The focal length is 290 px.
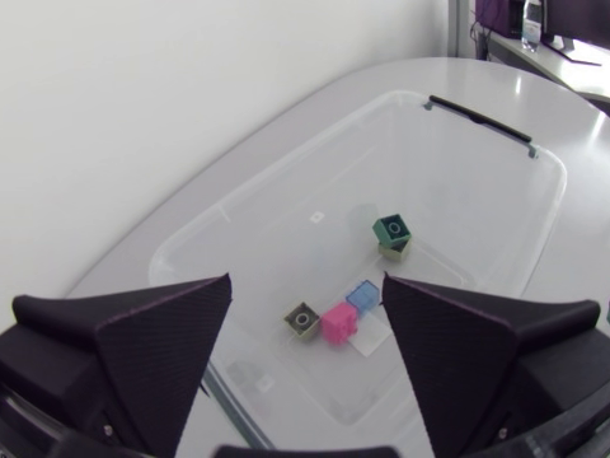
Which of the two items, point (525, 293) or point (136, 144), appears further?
point (136, 144)

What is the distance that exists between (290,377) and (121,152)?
0.427m

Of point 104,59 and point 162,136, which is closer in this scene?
point 104,59

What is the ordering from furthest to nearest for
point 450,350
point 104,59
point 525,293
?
point 104,59, point 525,293, point 450,350

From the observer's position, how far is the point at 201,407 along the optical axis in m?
0.266

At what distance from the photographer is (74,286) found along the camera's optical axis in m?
0.414

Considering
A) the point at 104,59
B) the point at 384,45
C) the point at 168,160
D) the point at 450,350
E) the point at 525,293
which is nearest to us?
the point at 450,350

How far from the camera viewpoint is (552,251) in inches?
11.22

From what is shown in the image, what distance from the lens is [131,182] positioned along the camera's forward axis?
17.43 inches

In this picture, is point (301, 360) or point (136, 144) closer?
point (301, 360)

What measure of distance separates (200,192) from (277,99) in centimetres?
27.9

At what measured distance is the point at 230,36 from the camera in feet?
1.437

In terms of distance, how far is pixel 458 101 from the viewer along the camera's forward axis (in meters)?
0.535

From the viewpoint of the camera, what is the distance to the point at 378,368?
26.6cm

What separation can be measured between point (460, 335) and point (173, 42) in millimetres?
525

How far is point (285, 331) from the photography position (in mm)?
312

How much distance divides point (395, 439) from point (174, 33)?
2.055 feet

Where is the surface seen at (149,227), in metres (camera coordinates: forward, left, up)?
(0.468, 0.281, -0.001)

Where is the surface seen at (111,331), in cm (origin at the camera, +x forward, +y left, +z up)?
(4.3, 3.6, -2.0)

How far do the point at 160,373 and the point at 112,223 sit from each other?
502 mm

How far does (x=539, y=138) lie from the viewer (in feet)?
1.369

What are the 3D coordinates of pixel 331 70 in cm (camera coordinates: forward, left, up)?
(67.2, -6.9, 41.3)

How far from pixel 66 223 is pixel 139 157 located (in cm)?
18.0
